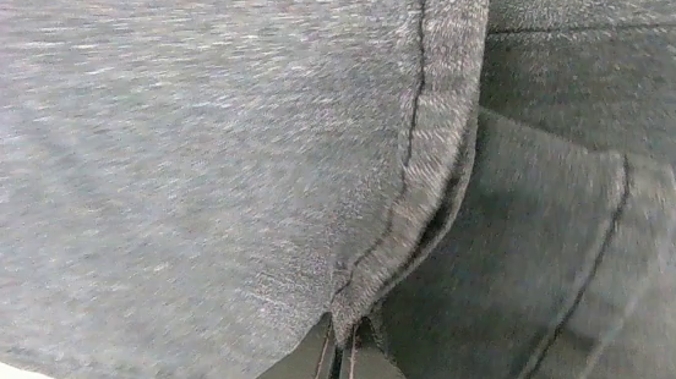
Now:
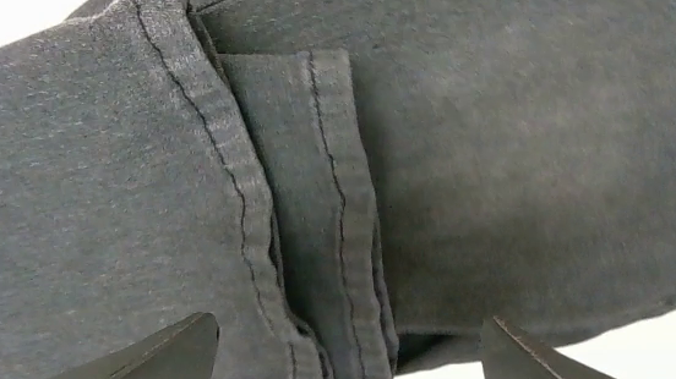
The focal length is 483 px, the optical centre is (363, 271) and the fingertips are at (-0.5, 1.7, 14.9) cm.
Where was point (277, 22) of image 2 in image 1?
[577, 82]
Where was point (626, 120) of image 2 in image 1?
out of view
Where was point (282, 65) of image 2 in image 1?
[585, 162]
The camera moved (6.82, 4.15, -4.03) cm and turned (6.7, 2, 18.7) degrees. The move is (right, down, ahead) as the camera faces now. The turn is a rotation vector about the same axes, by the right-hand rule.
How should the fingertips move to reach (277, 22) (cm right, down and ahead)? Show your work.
Same point in image 1: (577, 82)
Lens distortion: small
Corrected for the turn = (577, 82) rotated by (-6.7, -2, -18.7) degrees = (490, 94)
Shift in x = 490 − 277 = 213 px
Pixels from centre = 490 − 363 = 127 px
Depth = (focal length × move right − pixels from centre × move ahead) / shift = (483 × 6.82 − 127 × (-4.03)) / 213 = (3294.06 − (-511.81)) / 213 = 3805.87 / 213 = 17.9 cm
Right of the camera = (x − centre x) × depth / focal length = (277 − 363) × 17.9 / 483 = -3.2 cm
Down from the camera = (y − centre y) × depth / focal length = (22 − 271) × 17.9 / 483 = -9.2 cm
From the fingertips = (right, down, depth) − fingertips = (-3.2, -9.2, 17.9) − (-0.5, 1.7, 14.9) = (-2.7, -10.9, 3.0) cm
Between the fingers? no
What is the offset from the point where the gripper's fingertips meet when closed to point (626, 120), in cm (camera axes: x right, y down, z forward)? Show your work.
Same point in image 1: out of view, so can't triangulate
Depth ≈ 17.8 cm
Right of the camera = (x − centre x) × depth / focal length = (626 − 363) × 17.8 / 483 = 9.7 cm
Down from the camera = (y − centre y) × depth / focal length = (120 − 271) × 17.8 / 483 = -5.6 cm
From the fingertips = (right, down, depth) − fingertips = (9.7, -5.6, 17.8) − (-0.5, 1.7, 14.9) = (10.2, -7.3, 2.9) cm
Between the fingers? no
